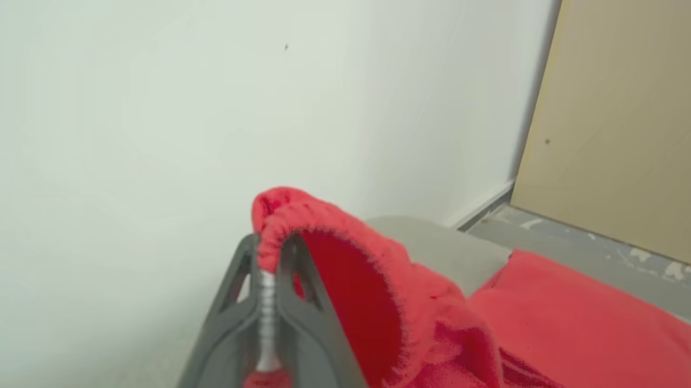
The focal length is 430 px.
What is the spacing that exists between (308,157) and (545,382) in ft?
1.30

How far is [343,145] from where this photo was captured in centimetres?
65.8

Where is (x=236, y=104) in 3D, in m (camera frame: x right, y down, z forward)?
(-0.120, -0.100, 0.472)

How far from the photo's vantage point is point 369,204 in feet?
2.50

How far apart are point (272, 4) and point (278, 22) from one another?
0.02 m

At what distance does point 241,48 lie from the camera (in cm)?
46.0

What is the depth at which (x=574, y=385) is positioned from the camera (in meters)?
0.31

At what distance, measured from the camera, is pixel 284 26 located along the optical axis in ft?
1.66

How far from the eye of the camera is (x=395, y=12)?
25.88 inches

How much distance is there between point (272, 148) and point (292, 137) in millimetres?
36

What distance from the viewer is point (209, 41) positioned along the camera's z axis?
0.42 meters

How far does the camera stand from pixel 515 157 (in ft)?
4.32

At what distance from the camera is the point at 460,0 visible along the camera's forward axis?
2.583 ft

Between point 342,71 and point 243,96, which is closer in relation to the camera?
point 243,96

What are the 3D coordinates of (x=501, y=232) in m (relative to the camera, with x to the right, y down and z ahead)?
(0.436, 0.112, 1.303)

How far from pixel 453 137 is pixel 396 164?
0.681 ft

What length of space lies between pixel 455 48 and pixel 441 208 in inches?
13.59

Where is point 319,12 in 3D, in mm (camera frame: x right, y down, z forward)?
(-32, -221, 545)

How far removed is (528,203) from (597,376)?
115.0 cm
